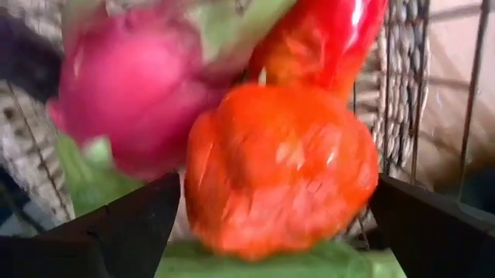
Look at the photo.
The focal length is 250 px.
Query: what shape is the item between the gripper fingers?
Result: roundish, with ribbed sides
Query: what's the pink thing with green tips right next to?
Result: the ribbed orange-red item
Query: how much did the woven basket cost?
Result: can't tell from a photo
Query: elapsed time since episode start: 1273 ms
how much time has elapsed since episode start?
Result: 1273 ms
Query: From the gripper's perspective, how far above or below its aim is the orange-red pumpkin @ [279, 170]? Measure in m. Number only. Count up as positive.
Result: 0.020
